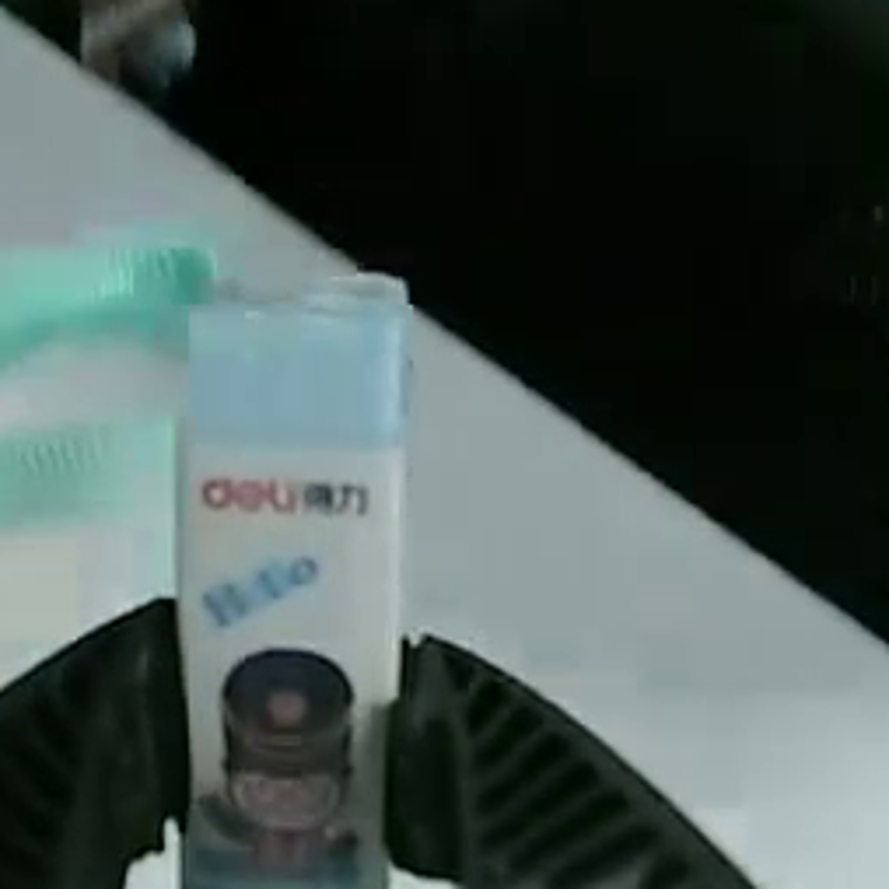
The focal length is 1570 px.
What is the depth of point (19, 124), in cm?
49.2
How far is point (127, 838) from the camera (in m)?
0.12
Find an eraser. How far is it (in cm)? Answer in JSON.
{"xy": [295, 383], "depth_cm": 12.6}
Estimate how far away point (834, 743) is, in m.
0.45
